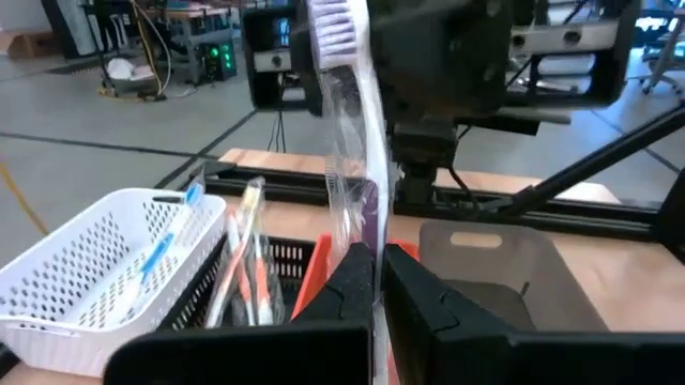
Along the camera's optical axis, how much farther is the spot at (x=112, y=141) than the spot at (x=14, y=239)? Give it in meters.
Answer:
Roughly 1.08 metres farther from the camera.
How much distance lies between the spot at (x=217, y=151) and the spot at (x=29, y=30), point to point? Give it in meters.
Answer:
I get 4.41 metres.
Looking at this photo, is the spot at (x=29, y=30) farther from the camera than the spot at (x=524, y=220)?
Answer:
Yes.
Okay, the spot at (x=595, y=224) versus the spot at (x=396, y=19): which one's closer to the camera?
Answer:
The closer one is the spot at (x=396, y=19).
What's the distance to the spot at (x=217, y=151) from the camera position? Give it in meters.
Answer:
I'd estimate 2.78 metres.
